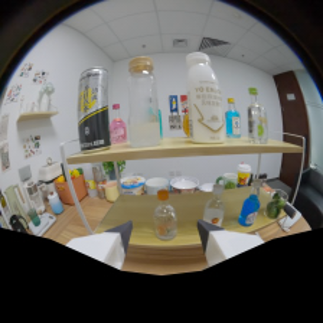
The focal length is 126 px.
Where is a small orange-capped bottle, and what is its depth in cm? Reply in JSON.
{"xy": [165, 219], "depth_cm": 18.8}
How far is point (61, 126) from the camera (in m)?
0.824
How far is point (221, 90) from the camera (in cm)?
168.4
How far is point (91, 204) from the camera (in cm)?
60.2
